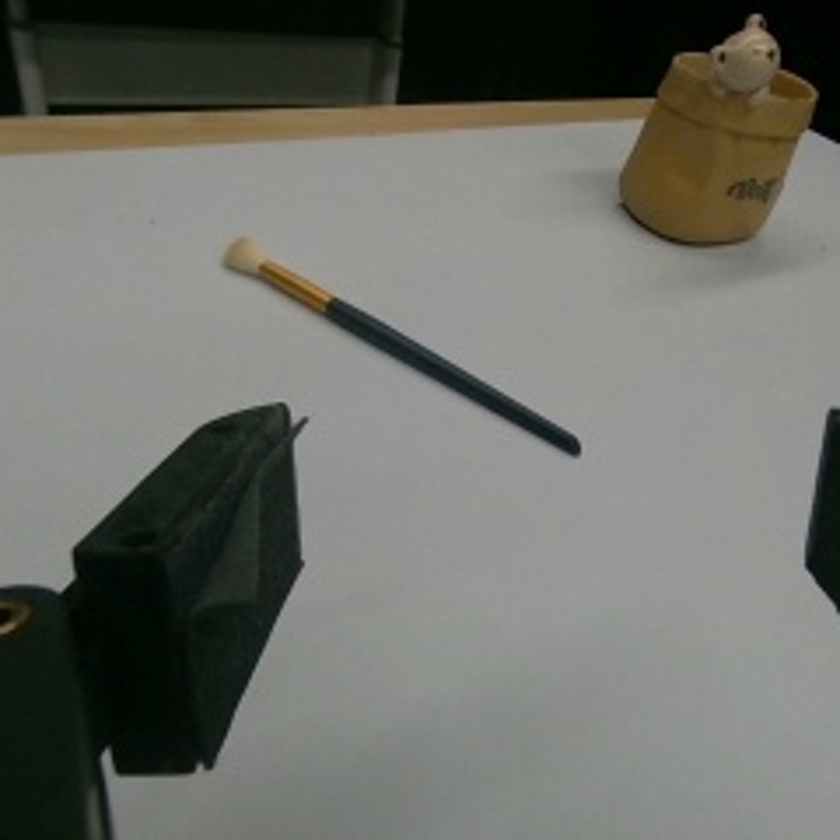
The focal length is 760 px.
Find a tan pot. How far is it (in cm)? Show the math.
Location: (705, 176)
Edges: (674, 241), (740, 94)
Apparent size = √((740 - 674)² + (241 - 94)²) = 161 px
Real size ≈ 7.4 cm
Depth = focal length · real size / apparent size = 760 · 7.4 / 161 = 34.9 cm
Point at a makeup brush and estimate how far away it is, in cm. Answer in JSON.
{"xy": [246, 257], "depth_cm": 29.9}
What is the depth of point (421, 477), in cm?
23.1
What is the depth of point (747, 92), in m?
0.350
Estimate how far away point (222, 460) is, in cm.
8.3
